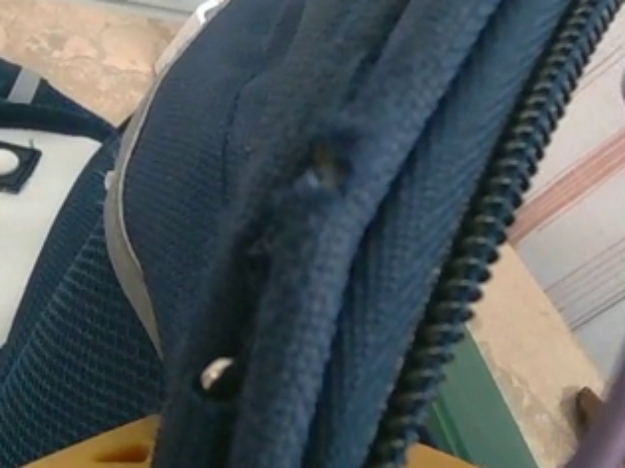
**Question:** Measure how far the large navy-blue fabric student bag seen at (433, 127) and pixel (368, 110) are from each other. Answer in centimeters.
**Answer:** 0.5 centimeters

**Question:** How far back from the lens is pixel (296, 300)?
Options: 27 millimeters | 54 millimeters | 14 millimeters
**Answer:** 54 millimeters

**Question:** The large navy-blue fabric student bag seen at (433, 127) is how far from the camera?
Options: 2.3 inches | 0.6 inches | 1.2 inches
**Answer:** 2.3 inches

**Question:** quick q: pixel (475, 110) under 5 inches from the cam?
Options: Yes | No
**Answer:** Yes

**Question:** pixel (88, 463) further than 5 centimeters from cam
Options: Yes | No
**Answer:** Yes

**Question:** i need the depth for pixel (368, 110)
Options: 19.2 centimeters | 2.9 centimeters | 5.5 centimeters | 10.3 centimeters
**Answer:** 5.5 centimeters

